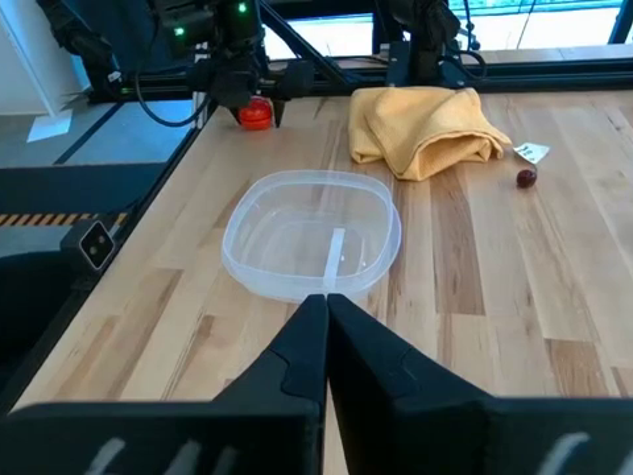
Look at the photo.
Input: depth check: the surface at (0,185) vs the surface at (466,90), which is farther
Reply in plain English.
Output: That's the surface at (0,185).
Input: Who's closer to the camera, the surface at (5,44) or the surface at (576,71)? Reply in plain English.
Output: The surface at (576,71), by the look of it.
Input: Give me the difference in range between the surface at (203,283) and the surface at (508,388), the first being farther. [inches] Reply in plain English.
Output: by 4.1 in
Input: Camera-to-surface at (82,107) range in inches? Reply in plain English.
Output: Estimated at 108.0 in.
